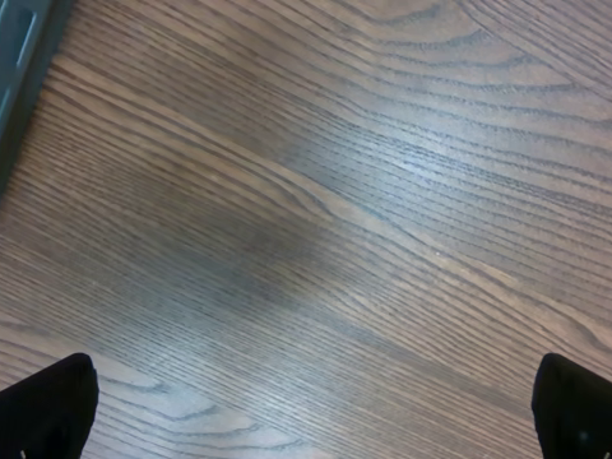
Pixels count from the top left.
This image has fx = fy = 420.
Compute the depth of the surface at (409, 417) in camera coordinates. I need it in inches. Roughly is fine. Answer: 11 in
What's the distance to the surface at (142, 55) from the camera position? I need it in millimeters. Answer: 235 mm
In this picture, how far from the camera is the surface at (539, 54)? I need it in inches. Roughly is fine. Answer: 9 in
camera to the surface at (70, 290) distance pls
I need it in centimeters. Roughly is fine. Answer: 26 cm
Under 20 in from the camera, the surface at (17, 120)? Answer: Yes
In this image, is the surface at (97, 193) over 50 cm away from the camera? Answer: No
